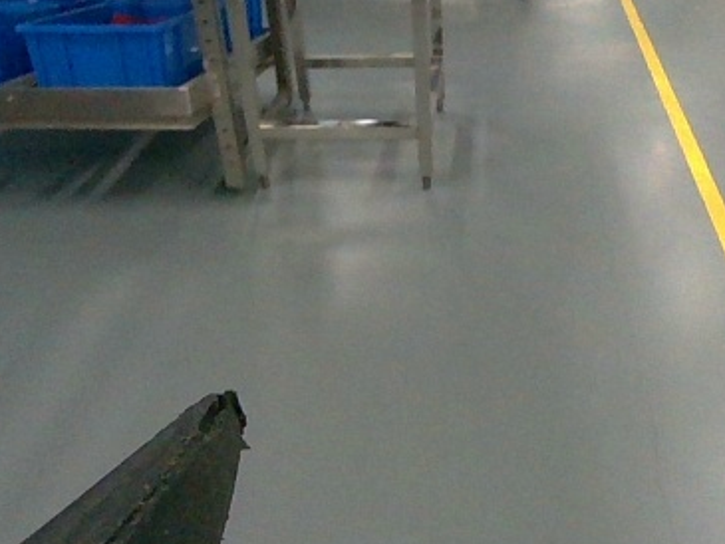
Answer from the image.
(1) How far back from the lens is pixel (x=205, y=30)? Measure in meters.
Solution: I'd estimate 2.052 m.
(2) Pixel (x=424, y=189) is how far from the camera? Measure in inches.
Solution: 88.5 in.
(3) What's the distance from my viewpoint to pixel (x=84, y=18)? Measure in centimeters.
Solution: I'd say 229.8 cm.
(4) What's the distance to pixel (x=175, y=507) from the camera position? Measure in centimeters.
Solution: Approximately 8.5 cm.
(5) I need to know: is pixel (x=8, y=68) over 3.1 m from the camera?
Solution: No.
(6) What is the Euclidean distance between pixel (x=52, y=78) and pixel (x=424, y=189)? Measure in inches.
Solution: Looks like 38.4 in.
